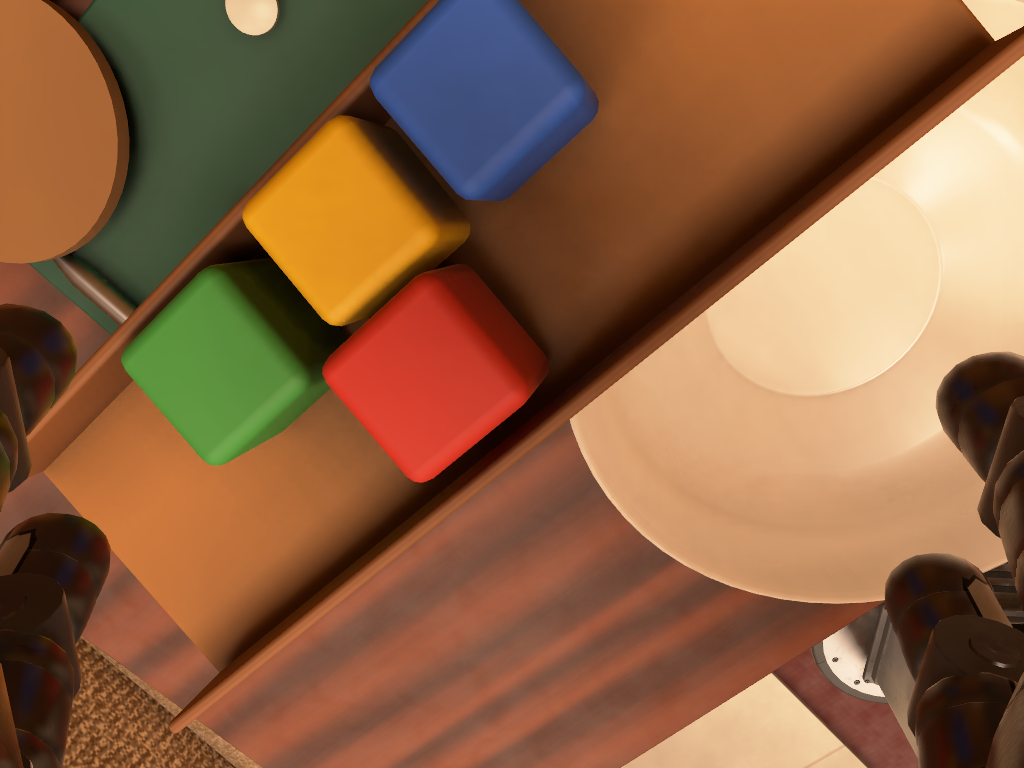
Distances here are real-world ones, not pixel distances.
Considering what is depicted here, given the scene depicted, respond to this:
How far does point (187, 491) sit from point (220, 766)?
0.660 m

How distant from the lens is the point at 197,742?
0.852 m

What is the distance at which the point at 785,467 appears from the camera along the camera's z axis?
425mm

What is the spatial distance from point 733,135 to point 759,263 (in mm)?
53

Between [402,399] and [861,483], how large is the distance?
27.7 cm

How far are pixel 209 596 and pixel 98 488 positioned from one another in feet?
0.207

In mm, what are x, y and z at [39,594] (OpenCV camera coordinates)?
(-68, 30, 119)

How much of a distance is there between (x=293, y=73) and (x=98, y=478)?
19.2 cm

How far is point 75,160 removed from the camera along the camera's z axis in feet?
1.193

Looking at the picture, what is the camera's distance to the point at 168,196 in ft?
1.275

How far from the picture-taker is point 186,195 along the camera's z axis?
1.274 ft

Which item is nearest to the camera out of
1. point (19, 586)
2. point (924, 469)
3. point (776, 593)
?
point (19, 586)

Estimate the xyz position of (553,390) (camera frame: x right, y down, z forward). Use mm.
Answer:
(15, 2, 291)

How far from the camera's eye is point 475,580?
483 millimetres

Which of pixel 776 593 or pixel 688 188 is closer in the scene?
pixel 688 188

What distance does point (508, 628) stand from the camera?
49.6cm

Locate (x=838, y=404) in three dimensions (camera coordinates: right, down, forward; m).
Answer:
(0.167, 0.010, 0.424)

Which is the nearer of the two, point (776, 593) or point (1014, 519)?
point (1014, 519)

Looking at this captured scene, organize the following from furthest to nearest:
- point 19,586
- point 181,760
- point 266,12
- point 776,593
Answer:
point 181,760 → point 776,593 → point 266,12 → point 19,586

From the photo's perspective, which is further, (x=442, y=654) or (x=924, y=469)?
(x=442, y=654)

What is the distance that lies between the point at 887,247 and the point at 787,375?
0.252 ft

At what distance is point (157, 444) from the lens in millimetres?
327

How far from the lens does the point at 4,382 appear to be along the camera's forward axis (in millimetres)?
102
